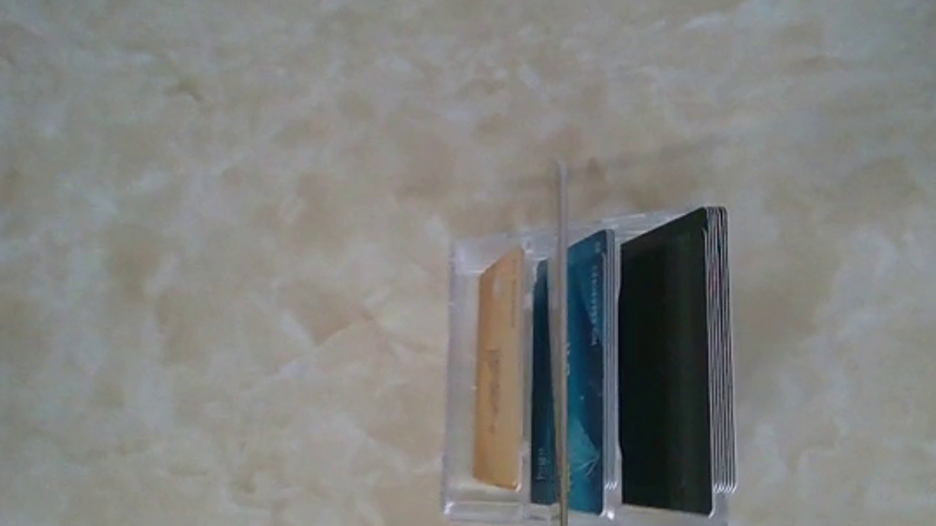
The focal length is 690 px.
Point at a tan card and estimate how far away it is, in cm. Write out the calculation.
Location: (499, 414)
Edges: (496, 484), (503, 255)
Span in the image = √((503 − 496)² + (484 − 255)²) = 229 px
Actual span ≈ 8.6 cm
Depth = focal length × actual span / span in the image = 690 × 8.6 / 229 = 25.9 cm
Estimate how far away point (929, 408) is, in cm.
24.6
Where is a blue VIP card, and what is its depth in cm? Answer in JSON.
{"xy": [587, 257], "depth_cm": 23.7}
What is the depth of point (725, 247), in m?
0.21
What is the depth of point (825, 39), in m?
0.28
